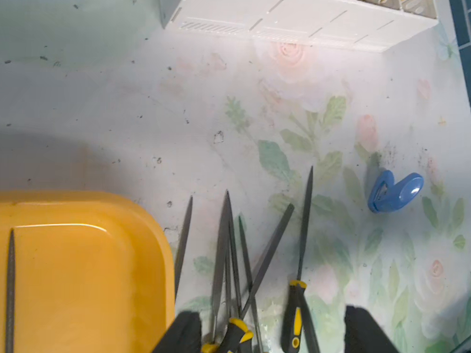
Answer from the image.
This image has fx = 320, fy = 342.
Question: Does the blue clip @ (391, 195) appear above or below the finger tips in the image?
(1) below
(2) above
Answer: 2

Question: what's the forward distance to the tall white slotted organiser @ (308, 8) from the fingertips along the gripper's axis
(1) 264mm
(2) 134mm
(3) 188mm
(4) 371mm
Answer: 1

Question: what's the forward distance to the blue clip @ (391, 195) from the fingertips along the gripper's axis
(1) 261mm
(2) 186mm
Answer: 1

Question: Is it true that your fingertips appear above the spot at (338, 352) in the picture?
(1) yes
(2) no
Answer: 1

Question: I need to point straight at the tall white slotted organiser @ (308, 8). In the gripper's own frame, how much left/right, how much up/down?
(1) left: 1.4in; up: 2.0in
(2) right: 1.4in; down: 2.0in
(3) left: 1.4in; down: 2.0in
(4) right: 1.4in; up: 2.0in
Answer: 4

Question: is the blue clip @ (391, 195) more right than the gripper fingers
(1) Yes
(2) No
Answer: 1

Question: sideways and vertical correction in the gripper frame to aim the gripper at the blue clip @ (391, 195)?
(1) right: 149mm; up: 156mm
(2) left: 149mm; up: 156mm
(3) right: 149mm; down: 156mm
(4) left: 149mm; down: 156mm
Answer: 3

